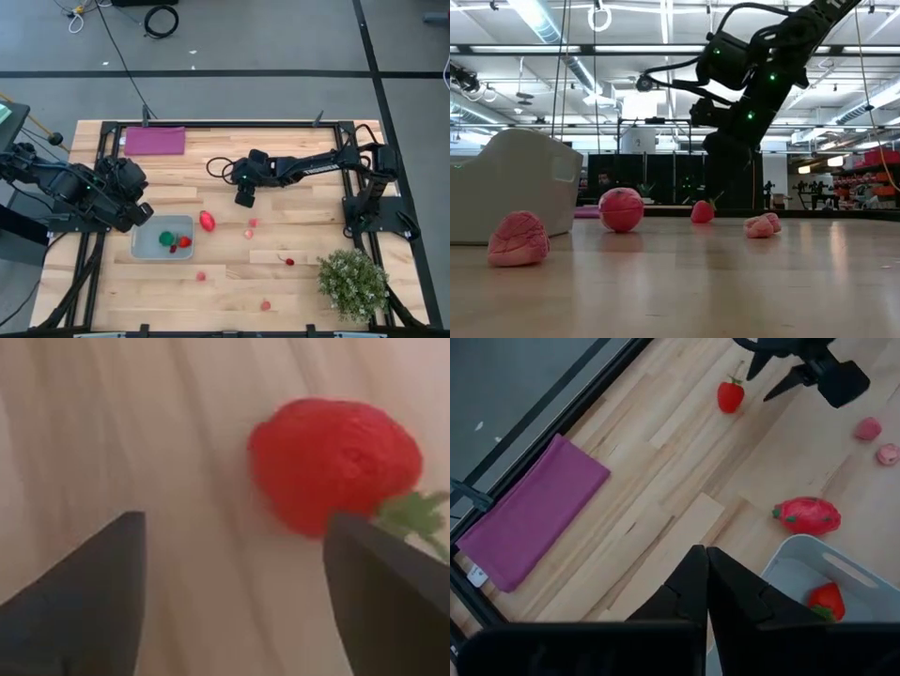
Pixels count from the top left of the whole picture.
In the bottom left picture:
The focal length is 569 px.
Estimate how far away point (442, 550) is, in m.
0.167
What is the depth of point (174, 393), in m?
0.161
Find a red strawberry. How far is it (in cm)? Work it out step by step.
Pixel: (330, 464)
Edge pixels: (263, 499), (394, 422)
Span in pixels = √((394 − 263)² + (499 − 422)²) = 152 px
Physical span ≈ 3.9 cm
Depth = focal length × physical span / span in pixels = 569 × 3.9 / 152 = 14.6 cm
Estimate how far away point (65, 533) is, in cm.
14.6
